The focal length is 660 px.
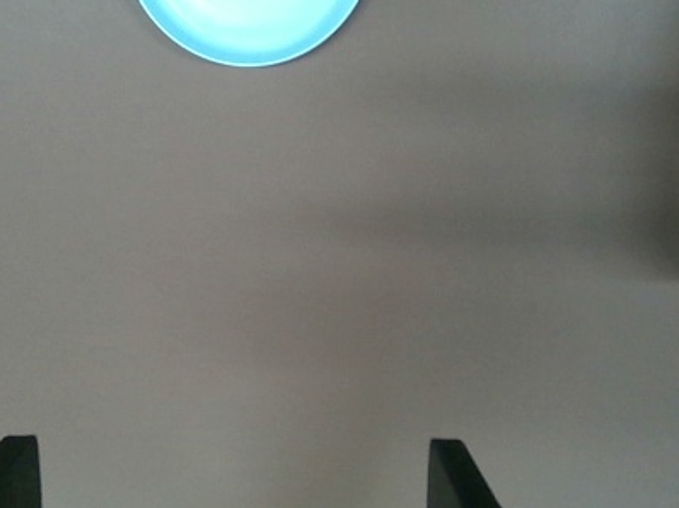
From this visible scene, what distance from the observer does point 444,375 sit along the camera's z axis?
61.7cm

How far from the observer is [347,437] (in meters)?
0.634

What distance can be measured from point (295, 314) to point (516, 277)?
0.632 feet

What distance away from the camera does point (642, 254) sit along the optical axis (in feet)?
1.921

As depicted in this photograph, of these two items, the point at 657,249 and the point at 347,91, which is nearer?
the point at 347,91

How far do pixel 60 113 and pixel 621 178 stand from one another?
1.512 feet

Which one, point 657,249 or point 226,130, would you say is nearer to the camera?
point 226,130

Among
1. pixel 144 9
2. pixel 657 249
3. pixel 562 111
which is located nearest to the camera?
pixel 144 9

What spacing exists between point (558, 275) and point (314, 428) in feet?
0.852

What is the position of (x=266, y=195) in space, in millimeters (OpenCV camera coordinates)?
(-61, -49, 547)

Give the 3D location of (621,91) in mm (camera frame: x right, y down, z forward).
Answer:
(221, -129, 536)

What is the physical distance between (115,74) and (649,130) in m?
0.429

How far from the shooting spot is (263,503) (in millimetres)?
655

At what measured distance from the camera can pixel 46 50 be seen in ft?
1.622

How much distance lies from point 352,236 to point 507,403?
21.9 centimetres

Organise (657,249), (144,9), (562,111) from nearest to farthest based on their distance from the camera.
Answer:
(144,9)
(562,111)
(657,249)

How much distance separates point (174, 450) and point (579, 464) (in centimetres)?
38.5

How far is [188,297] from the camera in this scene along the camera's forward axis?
0.575m

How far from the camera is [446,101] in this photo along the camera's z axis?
53.0 cm

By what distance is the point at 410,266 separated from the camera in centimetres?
57.7

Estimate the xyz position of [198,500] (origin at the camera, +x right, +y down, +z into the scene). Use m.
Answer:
(-0.140, 0.243, 0.651)

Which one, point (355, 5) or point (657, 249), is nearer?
point (355, 5)

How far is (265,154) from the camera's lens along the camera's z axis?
0.535 meters
